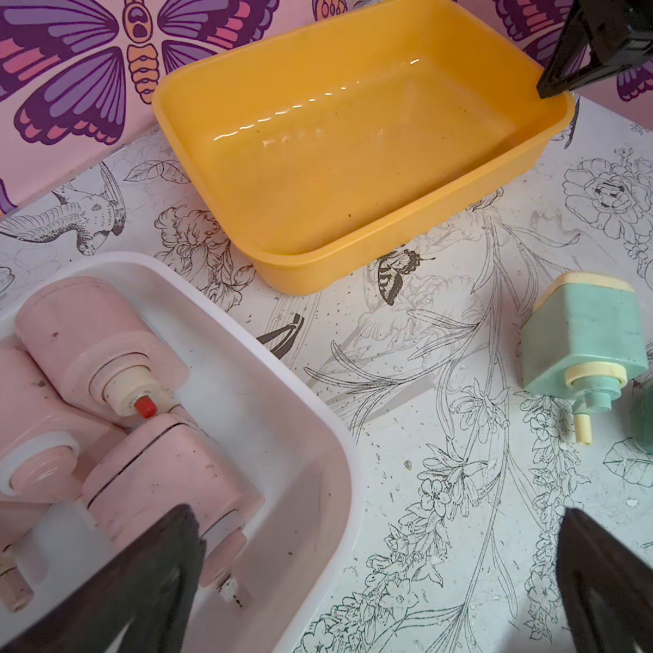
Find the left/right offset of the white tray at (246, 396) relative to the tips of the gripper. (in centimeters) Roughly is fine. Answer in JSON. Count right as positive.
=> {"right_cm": -10}
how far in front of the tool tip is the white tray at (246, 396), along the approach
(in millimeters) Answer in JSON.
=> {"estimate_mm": 159}
